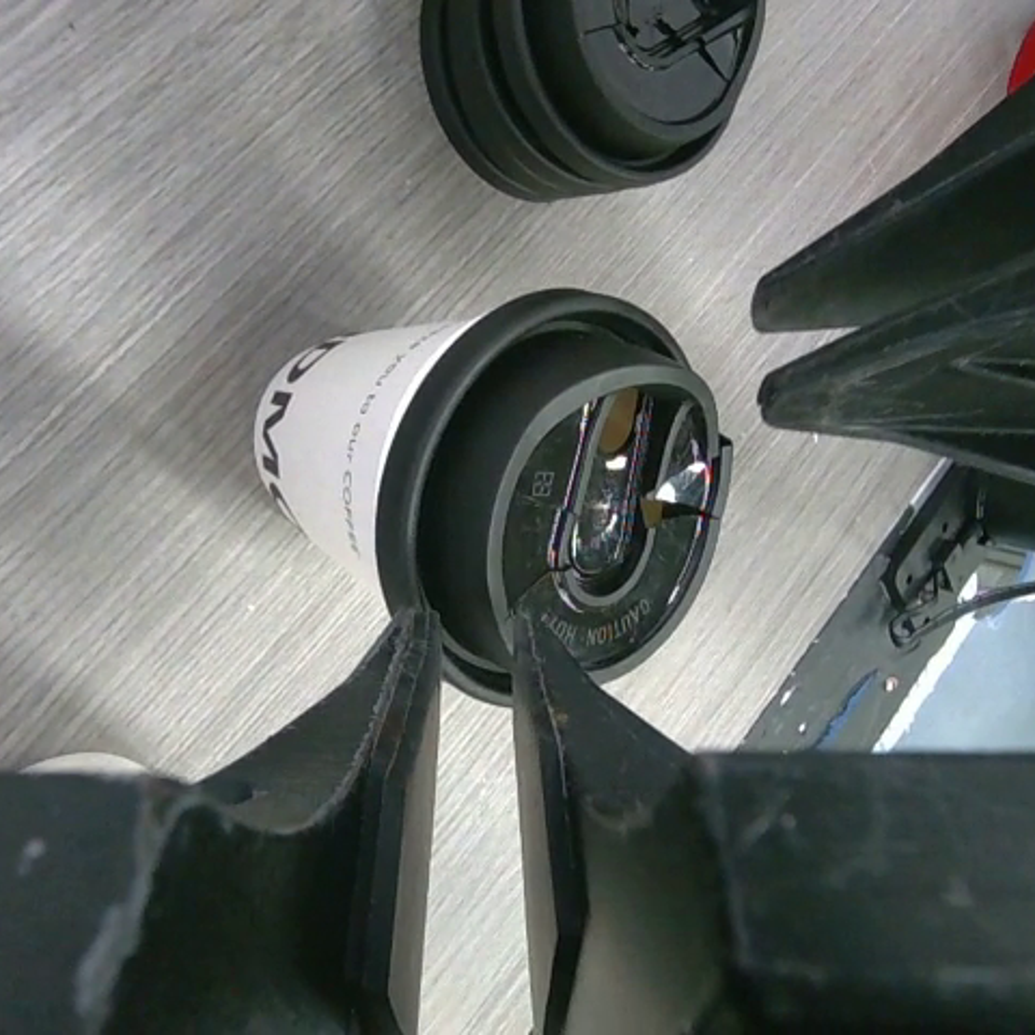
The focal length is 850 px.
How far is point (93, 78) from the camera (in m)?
0.210
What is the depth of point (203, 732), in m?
0.264
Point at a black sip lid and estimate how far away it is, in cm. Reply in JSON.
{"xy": [563, 98], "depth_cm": 22.7}
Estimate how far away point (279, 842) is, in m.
0.043
